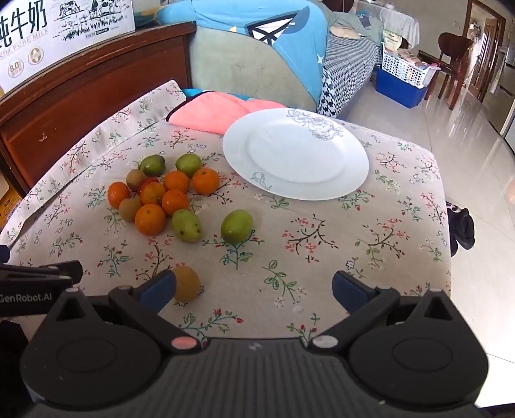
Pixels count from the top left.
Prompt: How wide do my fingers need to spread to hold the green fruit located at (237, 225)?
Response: About 33 millimetres.

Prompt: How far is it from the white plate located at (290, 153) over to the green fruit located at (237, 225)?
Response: About 156 millimetres.

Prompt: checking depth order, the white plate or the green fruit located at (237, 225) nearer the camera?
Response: The green fruit.

